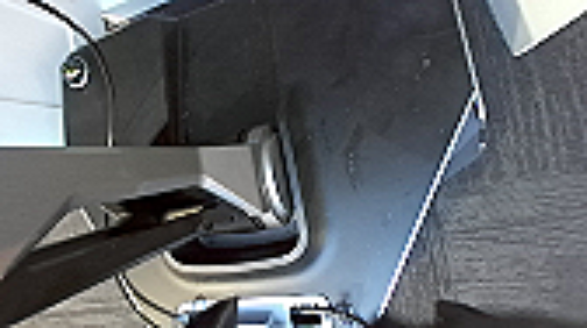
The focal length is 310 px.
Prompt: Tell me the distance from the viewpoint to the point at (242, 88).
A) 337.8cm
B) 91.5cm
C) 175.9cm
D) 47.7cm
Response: D)

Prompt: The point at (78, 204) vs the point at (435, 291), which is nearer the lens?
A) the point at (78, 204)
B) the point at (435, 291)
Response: A)

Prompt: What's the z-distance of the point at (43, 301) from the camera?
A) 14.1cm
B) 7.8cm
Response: A)

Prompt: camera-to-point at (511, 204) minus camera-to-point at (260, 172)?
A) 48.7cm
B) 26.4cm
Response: B)

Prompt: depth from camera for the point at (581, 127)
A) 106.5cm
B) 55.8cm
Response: B)

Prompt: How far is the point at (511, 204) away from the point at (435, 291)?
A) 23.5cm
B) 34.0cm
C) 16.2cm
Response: A)

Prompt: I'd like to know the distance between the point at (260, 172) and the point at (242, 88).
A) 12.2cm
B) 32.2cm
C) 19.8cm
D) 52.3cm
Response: C)

